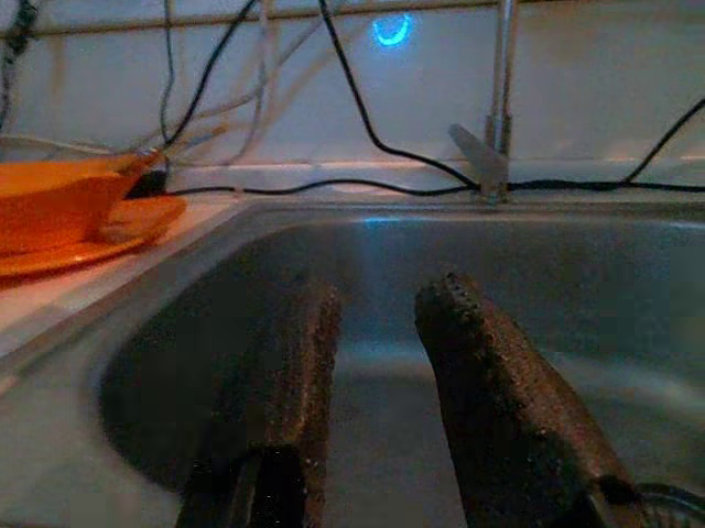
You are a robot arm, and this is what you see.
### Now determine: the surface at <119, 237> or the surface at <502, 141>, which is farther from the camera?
The surface at <502, 141> is the farther one.

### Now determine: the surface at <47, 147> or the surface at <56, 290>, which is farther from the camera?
The surface at <47, 147> is the farther one.

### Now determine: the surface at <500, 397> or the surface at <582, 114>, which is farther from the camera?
The surface at <582, 114> is the farther one.

